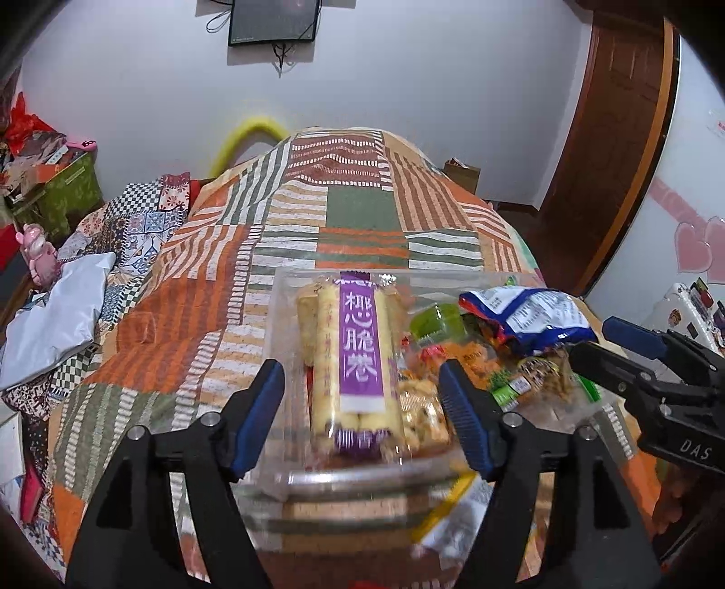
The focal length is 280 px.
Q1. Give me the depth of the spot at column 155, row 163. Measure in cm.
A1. around 105.9 cm

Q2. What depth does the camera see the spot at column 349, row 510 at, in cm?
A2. around 14.2 cm

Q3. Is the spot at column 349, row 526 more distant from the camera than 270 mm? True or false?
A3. false

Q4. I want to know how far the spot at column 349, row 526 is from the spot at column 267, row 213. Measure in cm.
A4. around 38.2 cm

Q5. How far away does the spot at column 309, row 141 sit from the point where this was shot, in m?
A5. around 0.518 m

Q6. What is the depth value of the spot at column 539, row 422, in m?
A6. around 0.130 m

